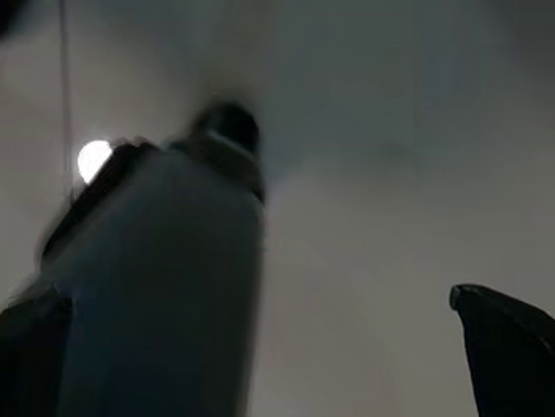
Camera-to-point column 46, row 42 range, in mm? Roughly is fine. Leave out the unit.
584
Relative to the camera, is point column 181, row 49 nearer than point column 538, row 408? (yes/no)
no
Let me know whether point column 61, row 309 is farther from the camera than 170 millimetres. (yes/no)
no
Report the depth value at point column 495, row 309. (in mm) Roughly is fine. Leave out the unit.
104
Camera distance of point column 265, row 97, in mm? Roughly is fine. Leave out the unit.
597
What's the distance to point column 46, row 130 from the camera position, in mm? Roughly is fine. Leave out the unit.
608
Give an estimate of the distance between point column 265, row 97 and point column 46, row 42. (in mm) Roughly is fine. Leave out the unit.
212
